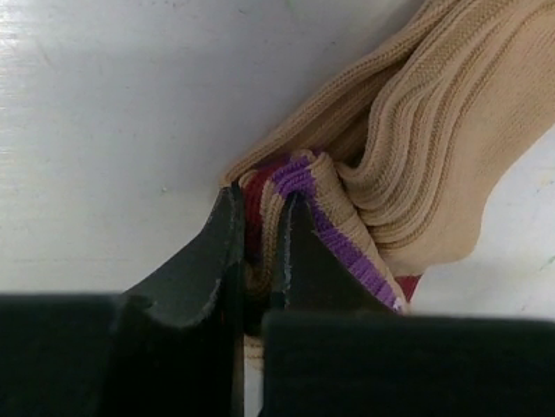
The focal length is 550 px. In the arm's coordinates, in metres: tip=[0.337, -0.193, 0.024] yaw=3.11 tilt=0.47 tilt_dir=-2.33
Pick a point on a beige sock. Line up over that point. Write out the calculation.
Beige sock: at (477, 66)
Going straight down, the gripper lands at: (260, 177)
Gap right in the image ≈ 0.058 m
Gap up in the image ≈ 0.033 m
Image right, in the arm's axes = (cos(yaw), sin(yaw)) = (cos(3.11), sin(3.11)) = (-1.000, 0.032)
Image up, in the arm's axes = (-sin(yaw), cos(yaw)) = (-0.032, -1.000)
Move = gap right * image right + gap up * image up = 0.058 * (-1.000, 0.032) + 0.033 * (-0.032, -1.000) = (-0.059, -0.031) m
Goal = tip + move = (0.337, -0.193) + (-0.059, -0.031) = (0.278, -0.224) m
Distance to move = sqrt((-0.059)^2 + (-0.031)^2) = 0.067 m
Lined up already (within 0.02 m)? 0.067 >= 0.02, so no
